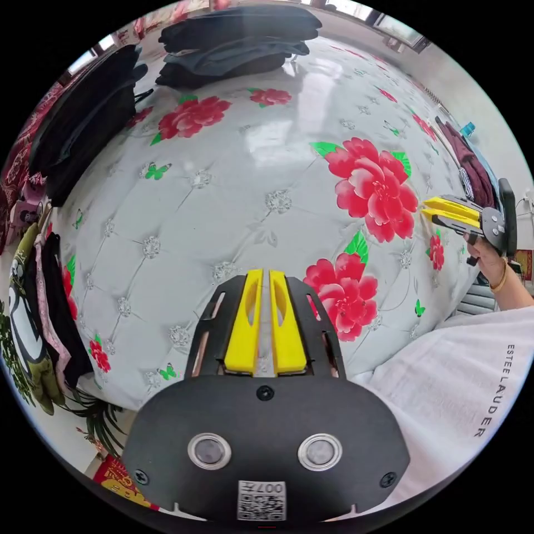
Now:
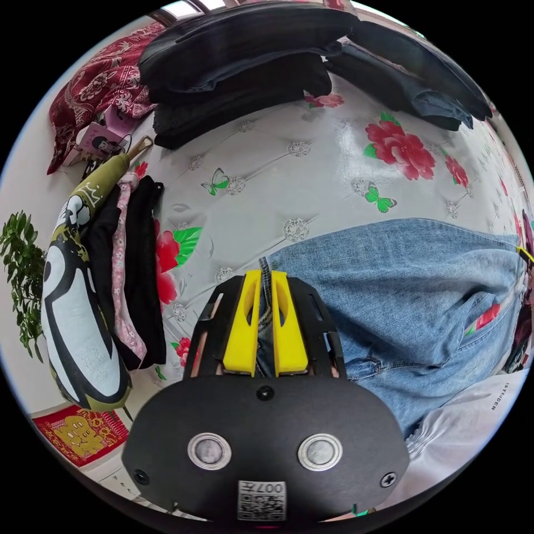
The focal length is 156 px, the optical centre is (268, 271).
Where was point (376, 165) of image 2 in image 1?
[156, 151]
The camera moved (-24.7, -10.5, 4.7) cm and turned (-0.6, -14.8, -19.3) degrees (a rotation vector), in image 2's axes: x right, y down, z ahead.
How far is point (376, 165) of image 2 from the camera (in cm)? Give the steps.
Match in image 1: (156, 151)
Lens distortion: too large to triangulate
Depth by eye ≈ 18.4 cm
